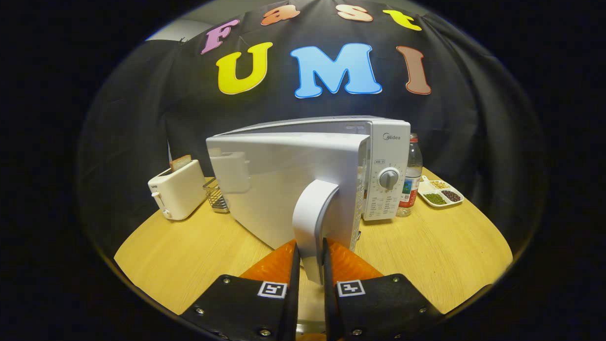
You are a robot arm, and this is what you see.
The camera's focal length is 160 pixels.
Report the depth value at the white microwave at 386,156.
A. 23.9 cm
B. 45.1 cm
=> A
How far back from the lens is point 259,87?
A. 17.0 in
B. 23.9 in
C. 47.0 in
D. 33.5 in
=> B
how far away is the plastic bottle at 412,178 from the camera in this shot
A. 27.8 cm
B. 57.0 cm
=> A
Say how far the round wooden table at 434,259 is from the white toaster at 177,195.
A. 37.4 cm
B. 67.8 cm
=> B
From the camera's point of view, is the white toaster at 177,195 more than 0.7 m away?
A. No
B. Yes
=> A
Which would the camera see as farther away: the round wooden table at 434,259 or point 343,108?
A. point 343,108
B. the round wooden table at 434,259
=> A
